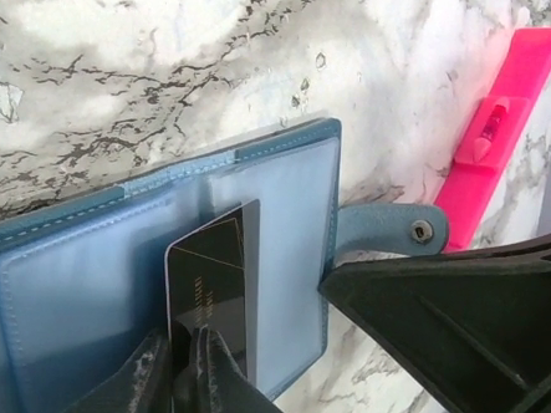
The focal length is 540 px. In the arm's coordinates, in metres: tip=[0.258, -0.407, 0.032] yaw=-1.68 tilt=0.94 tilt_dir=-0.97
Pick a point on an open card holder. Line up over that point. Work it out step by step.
Open card holder: at (50, 302)
Where the gripper would land: (145, 324)
Error right in the picture ≈ -0.035 m
Error up in the picture ≈ 0.020 m
Picture right, in the arm's axes = (cos(yaw), sin(yaw)) = (cos(-1.68), sin(-1.68)) = (-0.109, -0.994)
Picture up, in the arm's axes = (-sin(yaw), cos(yaw)) = (0.994, -0.109)
Move = error right * picture right + error up * picture up = -0.035 * (-0.109, -0.994) + 0.020 * (0.994, -0.109) = (0.024, 0.033) m
Goal = tip + move = (0.258, -0.407) + (0.024, 0.033) = (0.282, -0.374) m
Distance to move = sqrt(0.024^2 + 0.033^2) = 0.041 m
Lined up before moving (within 0.02 m)? 0.041 >= 0.02, so no
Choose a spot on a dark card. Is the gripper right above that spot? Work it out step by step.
Dark card: at (215, 273)
Where the gripper would land: (145, 324)
Error right in the picture ≈ 0.014 m
Error up in the picture ≈ 0.017 m
Picture right, in the arm's axes = (cos(yaw), sin(yaw)) = (cos(-1.68), sin(-1.68)) = (-0.109, -0.994)
Picture up, in the arm's axes = (-sin(yaw), cos(yaw)) = (0.994, -0.109)
Move = error right * picture right + error up * picture up = 0.014 * (-0.109, -0.994) + 0.017 * (0.994, -0.109) = (0.015, -0.016) m
Goal = tip + move = (0.258, -0.407) + (0.015, -0.016) = (0.273, -0.423) m
Distance to move = sqrt(0.015^2 + (-0.016)^2) = 0.022 m
Lined up (within 0.02 m)? 0.022 >= 0.02, so no
